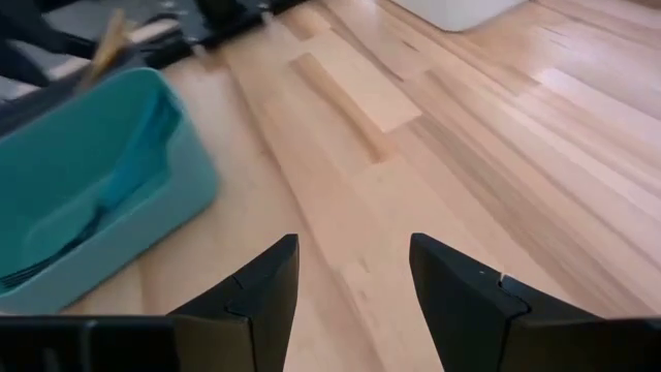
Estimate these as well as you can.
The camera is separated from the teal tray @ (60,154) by 30.7 centimeters.
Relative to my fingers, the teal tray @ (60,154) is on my left.
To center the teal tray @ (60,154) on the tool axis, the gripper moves 25.9 centimeters left and 2.3 centimeters down.
